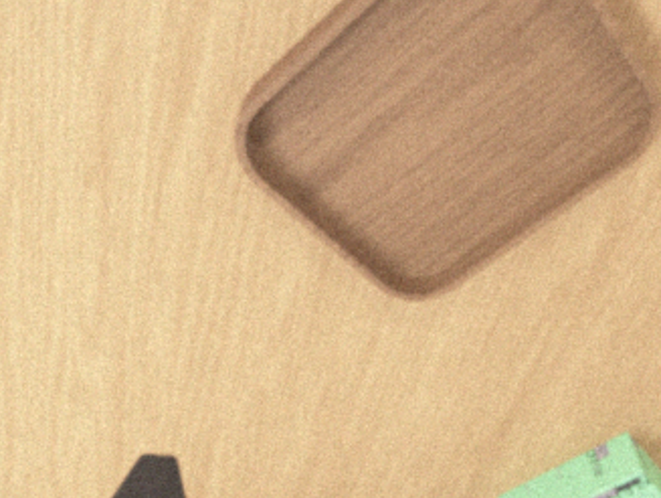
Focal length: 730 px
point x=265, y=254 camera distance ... 0.328 m
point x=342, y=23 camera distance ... 0.255 m
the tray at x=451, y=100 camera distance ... 0.282 m
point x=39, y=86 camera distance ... 0.288 m
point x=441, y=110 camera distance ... 0.285 m
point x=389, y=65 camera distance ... 0.276 m
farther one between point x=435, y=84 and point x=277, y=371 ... Point x=277, y=371
